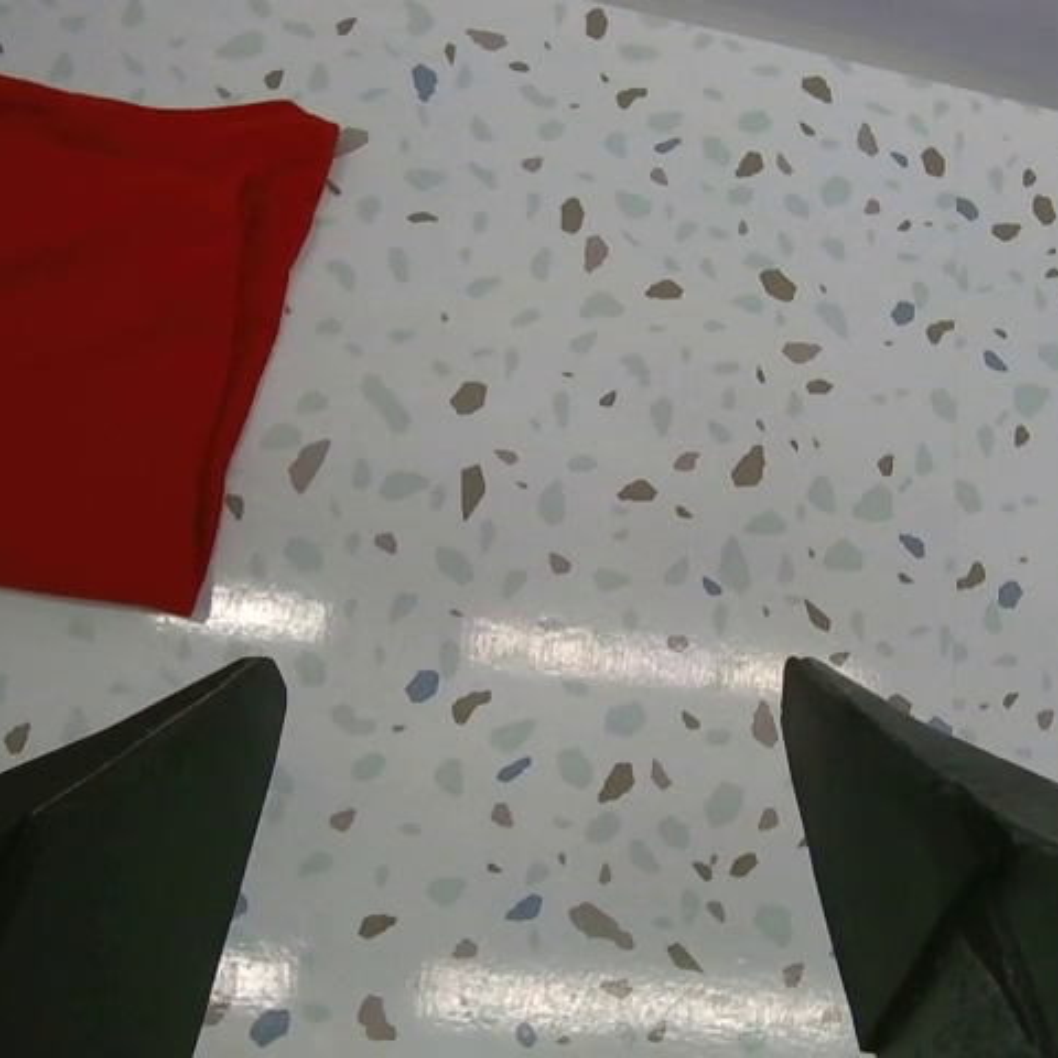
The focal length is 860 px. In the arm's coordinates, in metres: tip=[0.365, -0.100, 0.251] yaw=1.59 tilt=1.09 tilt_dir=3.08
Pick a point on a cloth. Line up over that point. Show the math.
Cloth: at (73, 258)
Spot straight below the gripper: (468, 722)
Offset right in the image ~ -0.172 m
Offset up in the image ~ 0.188 m
Image right, in the arm's axes = (cos(yaw), sin(yaw)) = (cos(1.59), sin(1.59)) = (-0.019, 1.000)
Image up, in the arm's axes = (-sin(yaw), cos(yaw)) = (-1.000, -0.019)
Move = offset right * image right + offset up * image up = -0.172 * (-0.019, 1.000) + 0.188 * (-1.000, -0.019) = (-0.185, -0.176) m
Target = tip + move = (0.365, -0.100) + (-0.185, -0.176) = (0.180, -0.276) m
Length of the move = sqrt((-0.185)**2 + (-0.176)**2) = 0.255 m
Already lined up (within 0.02 m)? 0.255 >= 0.02, so no
